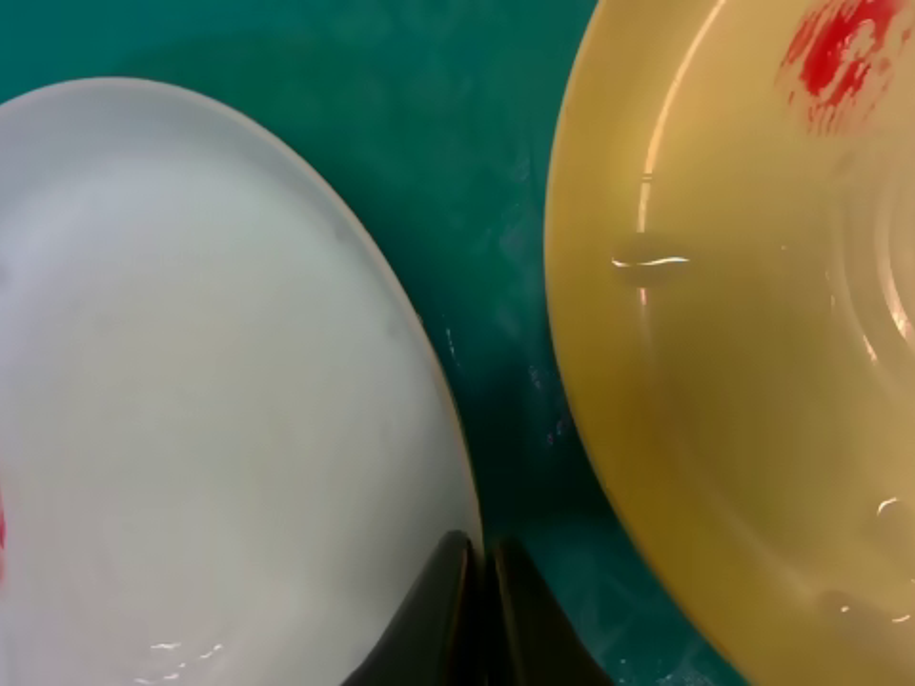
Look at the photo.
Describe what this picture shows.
A close-up view shows a white plate and a yellow plate with red smears on a dark teal surface, with dark gripper fingertips at the bottom edge.
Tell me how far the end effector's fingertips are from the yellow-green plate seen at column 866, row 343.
approximately 7.9 centimetres
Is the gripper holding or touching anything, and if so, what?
The gripper's dark fingertips appear to be at the rim of the white plate.
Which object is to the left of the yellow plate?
The white plate
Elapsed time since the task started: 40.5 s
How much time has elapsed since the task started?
40.5 s
